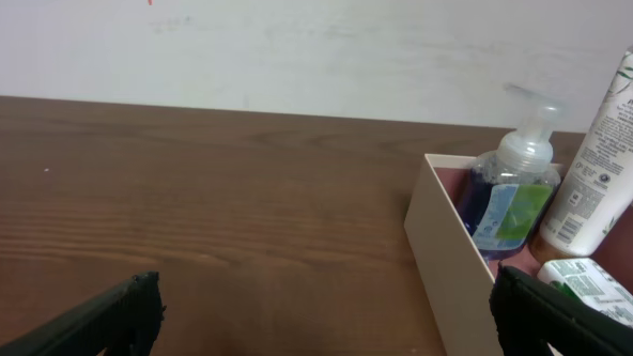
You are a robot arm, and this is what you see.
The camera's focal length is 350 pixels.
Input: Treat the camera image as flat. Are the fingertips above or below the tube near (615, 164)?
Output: Below.
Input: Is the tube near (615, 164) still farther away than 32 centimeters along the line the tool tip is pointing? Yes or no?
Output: no
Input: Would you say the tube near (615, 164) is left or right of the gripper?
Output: Right.
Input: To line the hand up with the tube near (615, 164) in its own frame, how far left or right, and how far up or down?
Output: 24.3 centimeters right, then 5.2 centimeters down.
